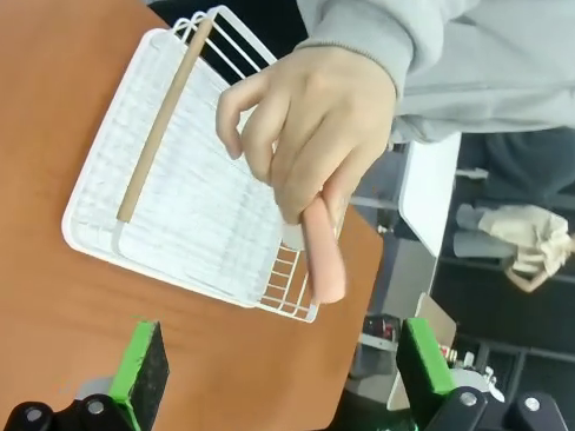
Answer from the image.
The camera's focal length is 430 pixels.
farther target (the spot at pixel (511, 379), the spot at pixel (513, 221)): the spot at pixel (511, 379)
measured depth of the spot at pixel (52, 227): 444mm
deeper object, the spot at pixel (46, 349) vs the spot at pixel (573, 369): the spot at pixel (573, 369)
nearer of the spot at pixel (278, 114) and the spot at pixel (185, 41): the spot at pixel (278, 114)
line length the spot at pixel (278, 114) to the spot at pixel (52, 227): 323mm
